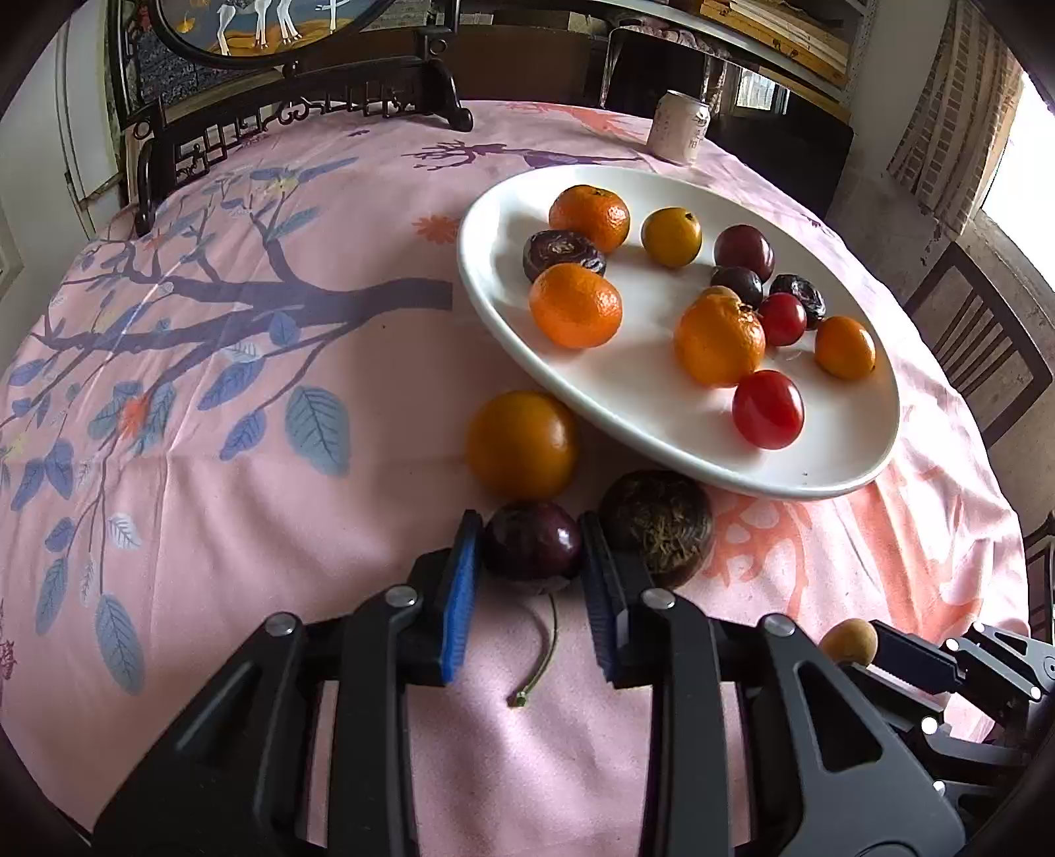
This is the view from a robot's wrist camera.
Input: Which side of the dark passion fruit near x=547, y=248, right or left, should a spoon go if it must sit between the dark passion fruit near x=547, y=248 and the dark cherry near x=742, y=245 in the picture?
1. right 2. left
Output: 1
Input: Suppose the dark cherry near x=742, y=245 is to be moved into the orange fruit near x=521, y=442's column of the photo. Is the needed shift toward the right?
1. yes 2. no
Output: 2
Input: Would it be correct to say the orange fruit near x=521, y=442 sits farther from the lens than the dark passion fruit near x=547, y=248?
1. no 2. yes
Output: 1
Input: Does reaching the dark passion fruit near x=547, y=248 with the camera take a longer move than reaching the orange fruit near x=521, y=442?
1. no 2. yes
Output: 2
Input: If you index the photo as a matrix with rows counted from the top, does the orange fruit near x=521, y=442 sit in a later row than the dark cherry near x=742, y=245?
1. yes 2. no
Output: 1
